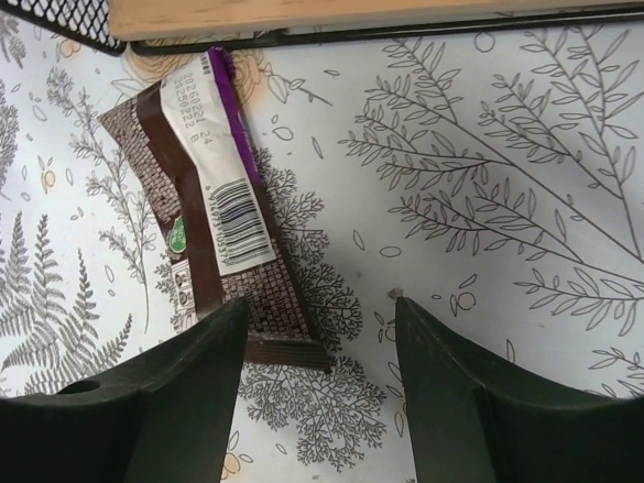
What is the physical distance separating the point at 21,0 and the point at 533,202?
0.176m

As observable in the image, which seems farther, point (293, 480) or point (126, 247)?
point (126, 247)

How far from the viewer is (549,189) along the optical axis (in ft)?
0.429

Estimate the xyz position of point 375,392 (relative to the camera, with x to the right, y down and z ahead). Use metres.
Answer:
(0.020, 0.056, 0.159)

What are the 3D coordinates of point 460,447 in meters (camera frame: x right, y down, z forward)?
(0.025, 0.037, 0.076)

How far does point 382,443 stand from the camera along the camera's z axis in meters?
0.160

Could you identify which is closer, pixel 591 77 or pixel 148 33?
pixel 591 77

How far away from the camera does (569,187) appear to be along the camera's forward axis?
0.422ft

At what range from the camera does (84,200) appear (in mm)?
207

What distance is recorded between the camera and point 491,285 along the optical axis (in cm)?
14.0

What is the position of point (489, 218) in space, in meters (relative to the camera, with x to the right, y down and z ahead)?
(0.054, -0.007, 0.138)

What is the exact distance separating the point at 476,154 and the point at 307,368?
0.316 ft

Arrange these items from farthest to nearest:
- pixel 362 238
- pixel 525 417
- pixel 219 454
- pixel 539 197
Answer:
1. pixel 362 238
2. pixel 539 197
3. pixel 219 454
4. pixel 525 417

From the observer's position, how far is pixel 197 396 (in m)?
0.091

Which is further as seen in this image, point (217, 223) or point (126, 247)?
point (126, 247)

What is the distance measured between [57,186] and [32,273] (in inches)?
2.04

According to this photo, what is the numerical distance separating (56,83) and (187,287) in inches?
4.75

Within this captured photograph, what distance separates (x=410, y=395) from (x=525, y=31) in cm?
11.3

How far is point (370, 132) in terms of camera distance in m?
0.151

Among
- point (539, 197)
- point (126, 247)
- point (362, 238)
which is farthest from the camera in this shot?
point (126, 247)

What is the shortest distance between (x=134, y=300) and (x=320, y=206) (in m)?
0.104

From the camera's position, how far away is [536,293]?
0.135m

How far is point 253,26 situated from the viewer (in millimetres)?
151
